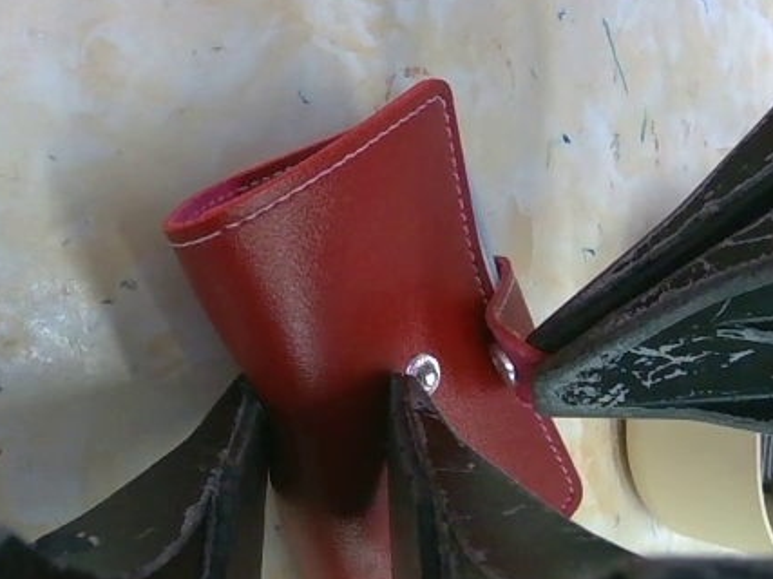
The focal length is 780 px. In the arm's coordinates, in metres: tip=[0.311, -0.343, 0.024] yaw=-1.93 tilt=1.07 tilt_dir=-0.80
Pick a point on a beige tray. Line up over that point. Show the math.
Beige tray: at (694, 460)
Going straight down, the gripper lands at: (325, 394)
Error right in the picture ≈ 0.125 m
Error up in the picture ≈ -0.025 m
Picture right, in the arm's axes = (cos(yaw), sin(yaw)) = (cos(-1.93), sin(-1.93)) = (-0.352, -0.936)
Picture up, in the arm's axes = (-sin(yaw), cos(yaw)) = (0.936, -0.352)
Move = error right * picture right + error up * picture up = 0.125 * (-0.352, -0.936) + (-0.025) * (0.936, -0.352) = (-0.067, -0.108) m
Goal = tip + move = (0.311, -0.343) + (-0.067, -0.108) = (0.244, -0.451) m
Distance to move = sqrt((-0.067)^2 + (-0.108)^2) = 0.127 m
Lined up before the move (within 0.02 m)? 0.127 >= 0.02, so no
